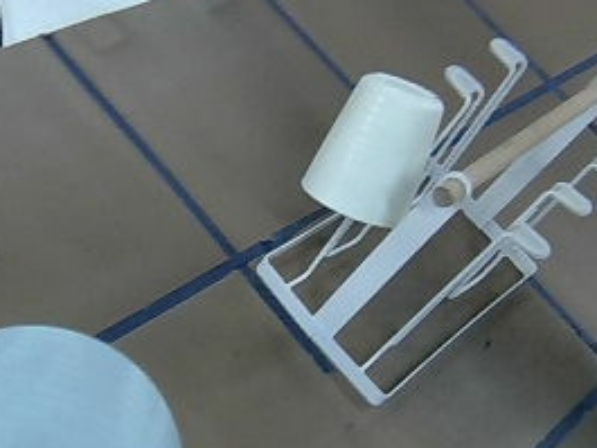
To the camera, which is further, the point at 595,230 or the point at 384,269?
the point at 595,230

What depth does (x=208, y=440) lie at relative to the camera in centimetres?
65.7

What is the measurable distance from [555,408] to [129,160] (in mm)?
373

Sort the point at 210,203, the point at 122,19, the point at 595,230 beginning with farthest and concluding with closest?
the point at 595,230 → the point at 122,19 → the point at 210,203

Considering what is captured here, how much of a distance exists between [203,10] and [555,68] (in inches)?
15.71

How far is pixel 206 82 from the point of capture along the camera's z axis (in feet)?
2.811

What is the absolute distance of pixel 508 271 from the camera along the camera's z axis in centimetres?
89.6

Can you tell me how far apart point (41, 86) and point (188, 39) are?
157 mm

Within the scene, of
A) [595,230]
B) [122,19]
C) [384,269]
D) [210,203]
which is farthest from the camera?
[595,230]

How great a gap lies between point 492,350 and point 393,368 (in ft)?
0.328

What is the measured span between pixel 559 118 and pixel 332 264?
191mm

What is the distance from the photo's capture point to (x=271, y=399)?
2.299 ft

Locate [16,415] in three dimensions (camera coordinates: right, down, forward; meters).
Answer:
(-0.040, 0.028, 0.146)

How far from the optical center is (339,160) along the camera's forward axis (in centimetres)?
69.6

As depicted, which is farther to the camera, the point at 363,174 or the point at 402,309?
the point at 402,309

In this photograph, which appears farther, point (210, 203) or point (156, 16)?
point (156, 16)

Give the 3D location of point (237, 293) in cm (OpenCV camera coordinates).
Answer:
(-4.3, 4.9, 74.2)

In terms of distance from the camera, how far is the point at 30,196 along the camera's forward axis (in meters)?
0.701

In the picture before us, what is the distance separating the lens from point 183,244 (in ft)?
2.441

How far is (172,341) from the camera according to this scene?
68.9 centimetres

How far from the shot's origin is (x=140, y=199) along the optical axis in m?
0.748

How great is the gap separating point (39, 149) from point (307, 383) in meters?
0.251

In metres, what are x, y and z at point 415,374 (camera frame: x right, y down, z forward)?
(0.084, 0.110, 0.774)
